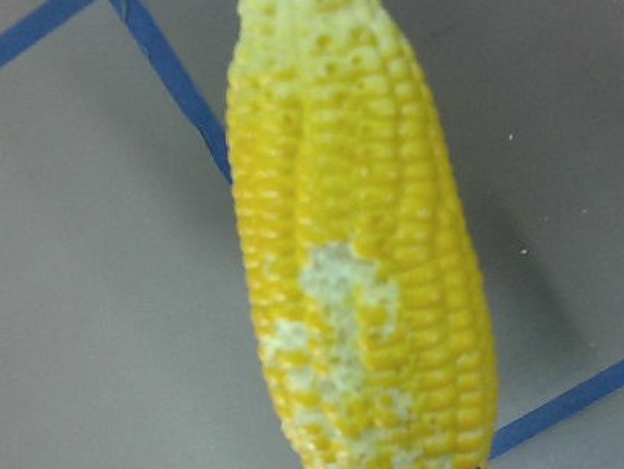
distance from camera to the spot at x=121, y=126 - 28.3 cm
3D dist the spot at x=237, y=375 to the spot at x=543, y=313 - 12.8 cm
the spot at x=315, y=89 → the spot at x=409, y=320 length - 4.8 cm
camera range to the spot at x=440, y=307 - 13.4 cm
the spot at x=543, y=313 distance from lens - 28.1 cm
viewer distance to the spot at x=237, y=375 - 29.5 cm
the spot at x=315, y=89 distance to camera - 13.6 cm
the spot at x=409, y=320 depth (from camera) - 13.4 cm
